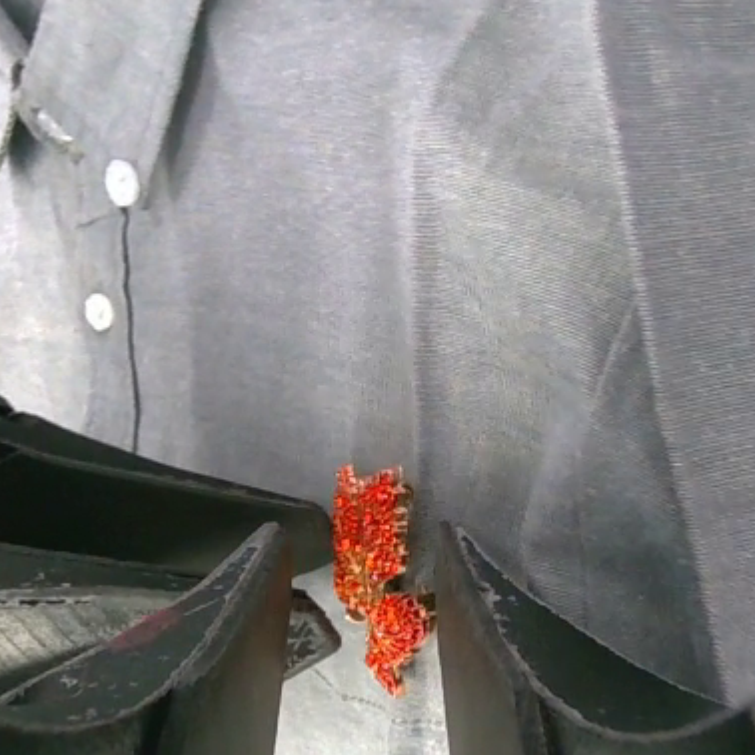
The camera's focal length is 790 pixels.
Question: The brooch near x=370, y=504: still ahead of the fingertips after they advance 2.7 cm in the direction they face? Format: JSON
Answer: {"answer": false}

